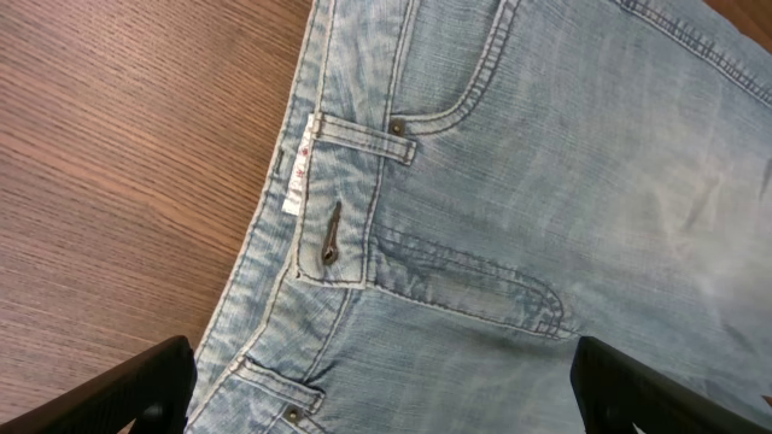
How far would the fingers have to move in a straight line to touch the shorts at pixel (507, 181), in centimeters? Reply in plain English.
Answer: The shorts at pixel (507, 181) is located 15.9 centimeters from the end effector's fingertips.
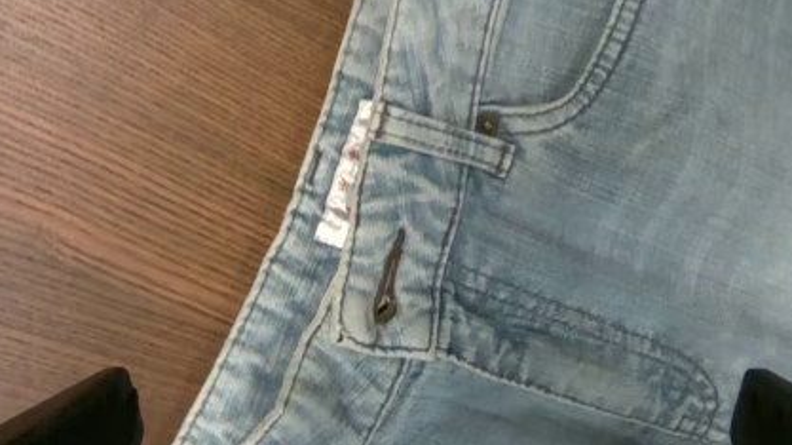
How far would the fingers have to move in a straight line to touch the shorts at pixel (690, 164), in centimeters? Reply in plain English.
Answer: The shorts at pixel (690, 164) is located 19.6 centimeters from the end effector's fingertips.
